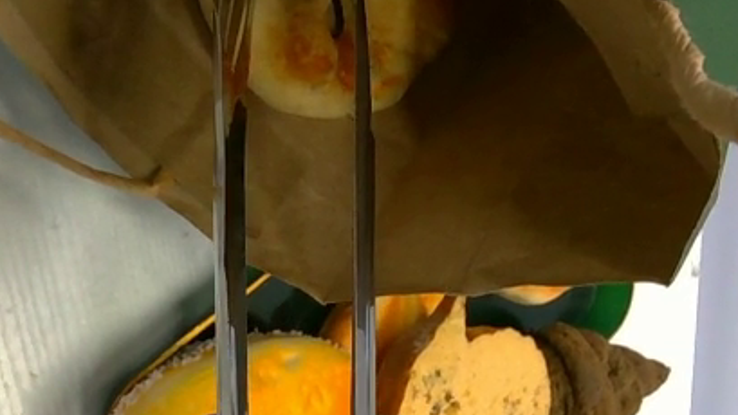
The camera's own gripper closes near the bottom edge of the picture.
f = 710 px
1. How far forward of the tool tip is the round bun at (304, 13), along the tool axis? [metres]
Roughly 0.132 m
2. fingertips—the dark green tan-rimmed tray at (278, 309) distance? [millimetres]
Roughly 166 mm
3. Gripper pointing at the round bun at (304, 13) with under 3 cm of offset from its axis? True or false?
True
